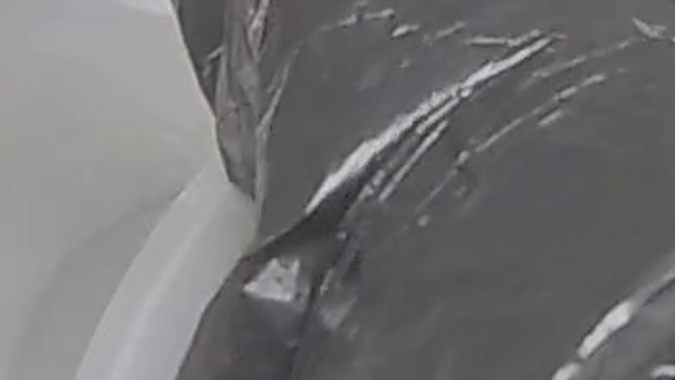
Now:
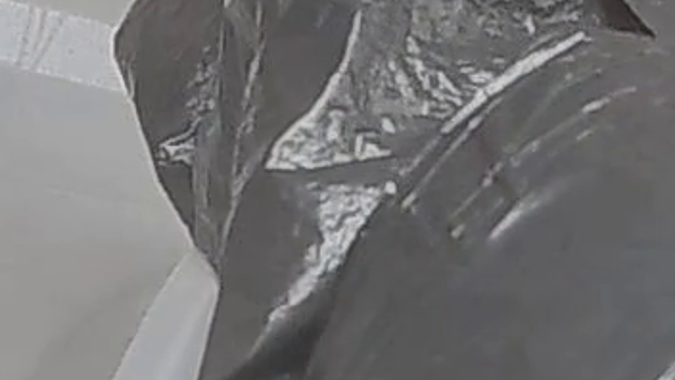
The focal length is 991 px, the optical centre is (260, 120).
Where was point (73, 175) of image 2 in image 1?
[106, 94]
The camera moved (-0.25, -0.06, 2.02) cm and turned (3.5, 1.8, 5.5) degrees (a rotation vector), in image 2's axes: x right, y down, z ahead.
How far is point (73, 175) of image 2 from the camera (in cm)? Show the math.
In image 1: (106, 94)
Lens distortion: small
Without the rotation = (106, 94) rotated by (-3.5, -1.8, -5.5) degrees = (75, 171)
Parallax in y = 171 - 175 = -4 px, too small to triangulate
Depth by eye ≈ 37.8 cm
